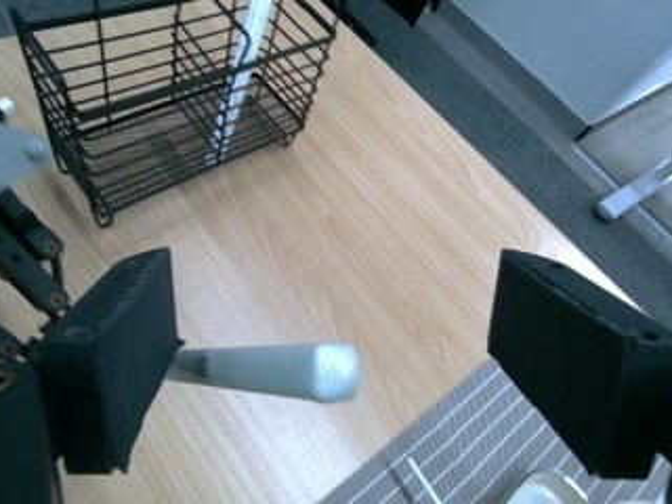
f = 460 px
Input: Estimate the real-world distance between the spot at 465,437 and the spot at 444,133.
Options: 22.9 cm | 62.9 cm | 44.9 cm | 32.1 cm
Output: 32.1 cm
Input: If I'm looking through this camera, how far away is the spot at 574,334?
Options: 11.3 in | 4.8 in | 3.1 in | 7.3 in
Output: 3.1 in
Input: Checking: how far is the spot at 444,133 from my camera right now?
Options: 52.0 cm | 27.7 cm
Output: 52.0 cm
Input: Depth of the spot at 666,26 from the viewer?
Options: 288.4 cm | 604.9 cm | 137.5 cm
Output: 137.5 cm
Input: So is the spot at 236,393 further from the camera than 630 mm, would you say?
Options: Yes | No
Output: No
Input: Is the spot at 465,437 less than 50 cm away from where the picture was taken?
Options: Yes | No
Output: Yes
